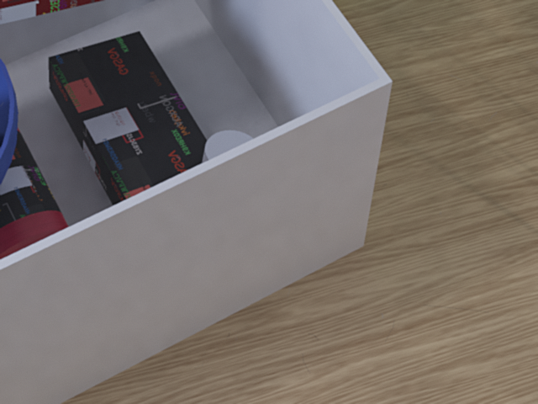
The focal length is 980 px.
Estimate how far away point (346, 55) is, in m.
0.593
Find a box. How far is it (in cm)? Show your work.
Pixel: (125, 114)
Endpoints: (75, 137), (172, 84)
Size in pixels = √((172 - 75)² + (137 - 84)²) = 111 px
Physical size ≈ 8.7 cm
Depth = focal length × physical size / size in pixels = 980 × 8.7 / 111 = 76.8 cm
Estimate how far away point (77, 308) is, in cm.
59.0
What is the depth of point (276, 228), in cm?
64.5
